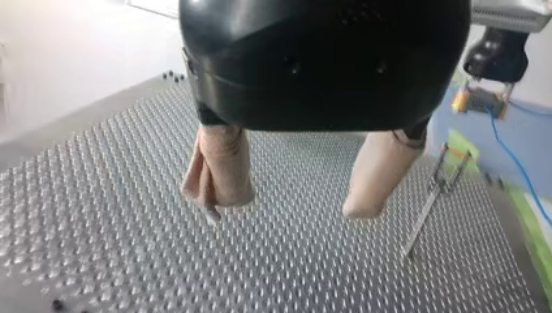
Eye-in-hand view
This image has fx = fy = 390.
### From the point at (96, 55), how far is the clip post at pixel (435, 192)?
1) 272.0 cm
2) 137.7 cm
3) 193.5 cm
2

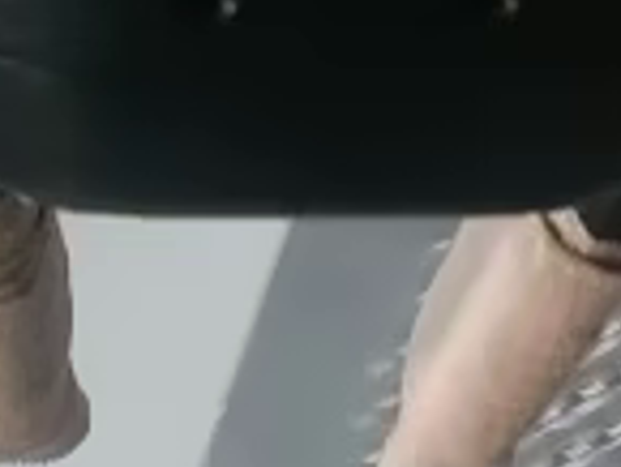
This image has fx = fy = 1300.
### From the point at (289, 366), how far is the point at (164, 332)?
1) 43.4 cm
2) 21.6 cm
3) 87.4 cm
4) 10.7 cm
3

